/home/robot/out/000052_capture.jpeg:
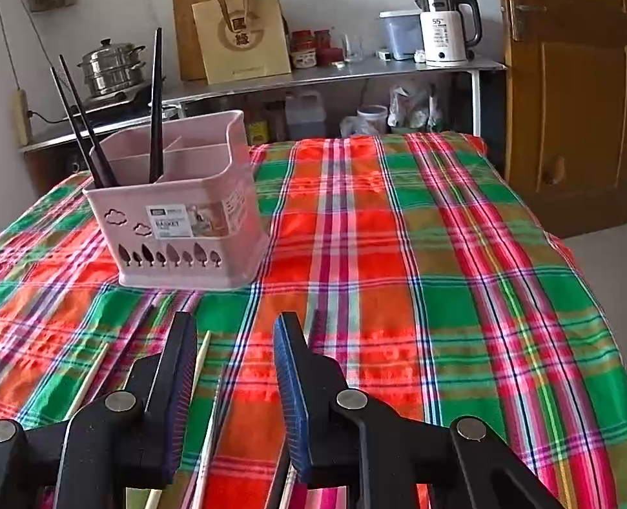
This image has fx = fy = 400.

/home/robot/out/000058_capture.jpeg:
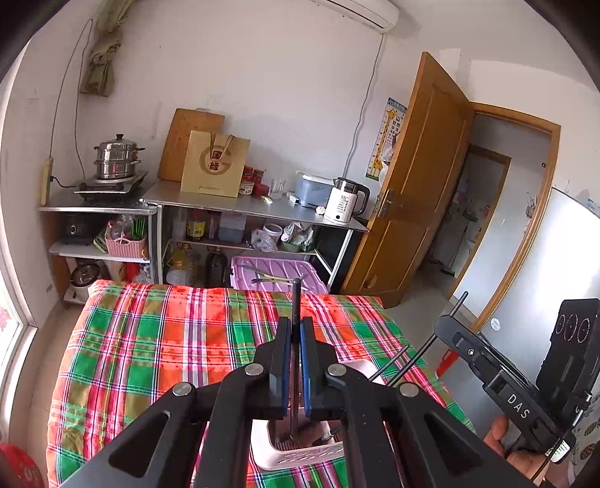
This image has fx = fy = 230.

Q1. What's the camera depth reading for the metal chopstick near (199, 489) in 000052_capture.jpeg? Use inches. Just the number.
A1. 7.6

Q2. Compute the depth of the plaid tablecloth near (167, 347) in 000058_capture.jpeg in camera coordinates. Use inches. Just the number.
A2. 13.1

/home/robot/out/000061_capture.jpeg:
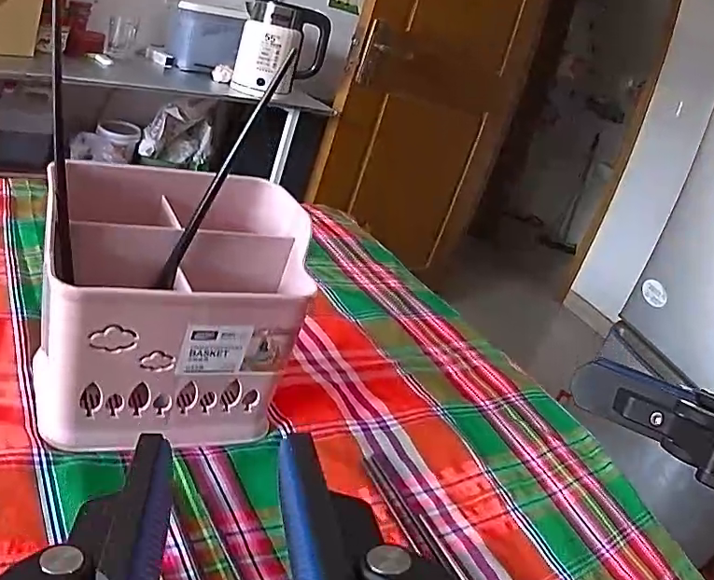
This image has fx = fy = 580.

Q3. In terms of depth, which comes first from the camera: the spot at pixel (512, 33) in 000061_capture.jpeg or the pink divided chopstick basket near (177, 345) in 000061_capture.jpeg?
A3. pink divided chopstick basket near (177, 345) in 000061_capture.jpeg

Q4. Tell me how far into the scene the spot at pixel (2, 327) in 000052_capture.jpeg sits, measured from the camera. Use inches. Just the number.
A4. 12.4

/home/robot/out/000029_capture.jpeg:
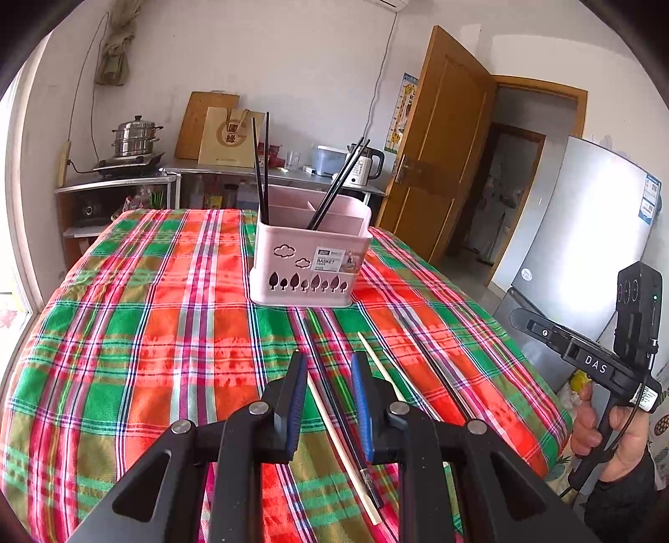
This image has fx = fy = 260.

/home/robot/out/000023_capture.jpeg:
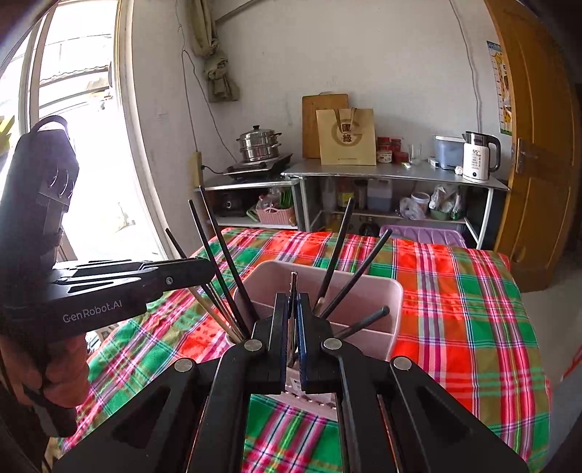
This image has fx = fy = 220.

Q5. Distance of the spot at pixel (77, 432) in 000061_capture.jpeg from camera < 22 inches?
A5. yes

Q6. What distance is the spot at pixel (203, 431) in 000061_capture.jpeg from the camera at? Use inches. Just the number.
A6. 13.1

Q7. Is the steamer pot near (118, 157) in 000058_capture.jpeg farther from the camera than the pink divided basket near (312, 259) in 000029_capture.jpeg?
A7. yes

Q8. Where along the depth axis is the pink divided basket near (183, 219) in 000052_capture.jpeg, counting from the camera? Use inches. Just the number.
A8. 12.6

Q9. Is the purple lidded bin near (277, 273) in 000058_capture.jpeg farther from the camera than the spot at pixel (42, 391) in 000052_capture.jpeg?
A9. yes

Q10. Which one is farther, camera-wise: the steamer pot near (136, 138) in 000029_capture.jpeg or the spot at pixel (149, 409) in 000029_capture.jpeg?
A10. steamer pot near (136, 138) in 000029_capture.jpeg

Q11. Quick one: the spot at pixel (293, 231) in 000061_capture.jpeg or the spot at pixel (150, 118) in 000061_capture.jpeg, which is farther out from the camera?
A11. spot at pixel (150, 118) in 000061_capture.jpeg

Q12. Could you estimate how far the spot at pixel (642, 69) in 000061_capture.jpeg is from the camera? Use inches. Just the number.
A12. 123.9

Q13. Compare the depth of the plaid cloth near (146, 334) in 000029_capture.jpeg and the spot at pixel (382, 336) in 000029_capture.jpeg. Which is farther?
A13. spot at pixel (382, 336) in 000029_capture.jpeg

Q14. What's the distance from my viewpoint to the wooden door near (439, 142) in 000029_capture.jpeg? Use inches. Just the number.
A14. 52.2

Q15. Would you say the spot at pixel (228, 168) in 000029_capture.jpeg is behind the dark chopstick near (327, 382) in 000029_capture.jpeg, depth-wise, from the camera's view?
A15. yes

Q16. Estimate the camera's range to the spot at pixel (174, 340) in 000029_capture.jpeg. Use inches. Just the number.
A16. 9.3

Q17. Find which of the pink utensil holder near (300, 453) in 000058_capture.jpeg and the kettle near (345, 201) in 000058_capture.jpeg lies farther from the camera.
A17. kettle

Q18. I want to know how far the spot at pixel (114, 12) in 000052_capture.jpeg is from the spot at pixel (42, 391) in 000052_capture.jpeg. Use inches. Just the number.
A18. 69.8

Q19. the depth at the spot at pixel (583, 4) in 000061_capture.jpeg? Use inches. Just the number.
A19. 128.5

